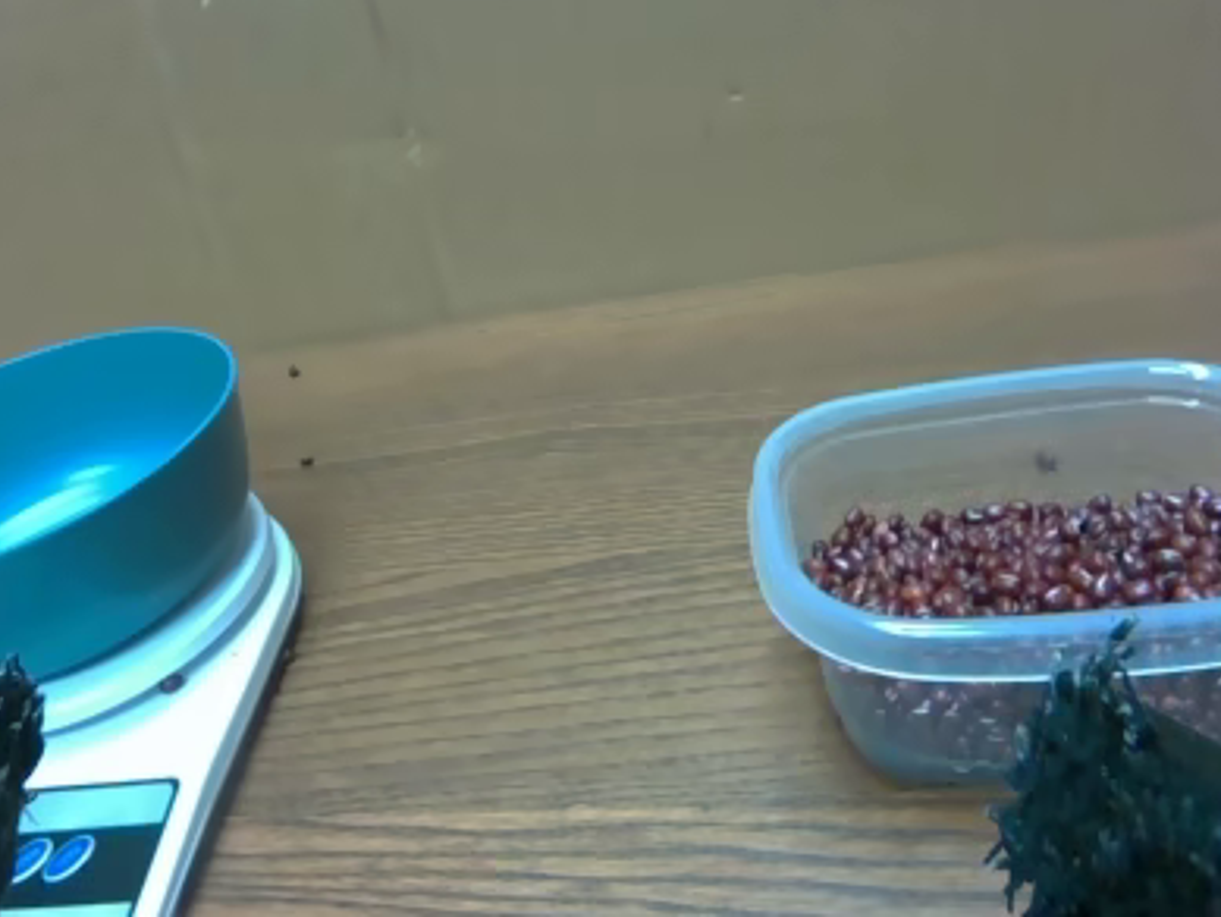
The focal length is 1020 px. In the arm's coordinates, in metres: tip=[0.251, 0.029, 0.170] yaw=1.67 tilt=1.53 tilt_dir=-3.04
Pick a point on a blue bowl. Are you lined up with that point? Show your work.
Blue bowl: at (14, 507)
Where the gripper would land if lowered straight down: below the image
Error right in the image ~ -0.257 m
Error up in the image ~ 0.288 m
Image right, in the arm's axes = (cos(yaw), sin(yaw)) = (cos(1.67), sin(1.67)) = (-0.099, 0.995)
Image up, in the arm's axes = (-sin(yaw), cos(yaw)) = (-0.995, -0.099)
Move = error right * image right + error up * image up = -0.257 * (-0.099, 0.995) + 0.288 * (-0.995, -0.099) = (-0.261, -0.284) m
Target = tip + move = (0.251, 0.029) + (-0.261, -0.284) = (-0.010, -0.255) m
Distance to move = sqrt((-0.261)**2 + (-0.284)**2) = 0.386 m
Lined up (within 0.02 m)? 0.386 >= 0.02, so no
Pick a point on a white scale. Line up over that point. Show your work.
White scale: at (186, 698)
Where the gripper would land if lowered straight down: below the image
Error right in the image ~ -0.154 m
Error up in the image ~ 0.186 m
Image right, in the arm's axes = (cos(yaw), sin(yaw)) = (cos(1.67), sin(1.67)) = (-0.099, 0.995)
Image up, in the arm's axes = (-sin(yaw), cos(yaw)) = (-0.995, -0.099)
Move = error right * image right + error up * image up = -0.154 * (-0.099, 0.995) + 0.186 * (-0.995, -0.099) = (-0.170, -0.172) m
Target = tip + move = (0.251, 0.029) + (-0.170, -0.172) = (0.081, -0.143) m
Distance to move = sqrt((-0.170)**2 + (-0.172)**2) = 0.242 m
Lined up already (within 0.02 m)? 0.242 >= 0.02, so no
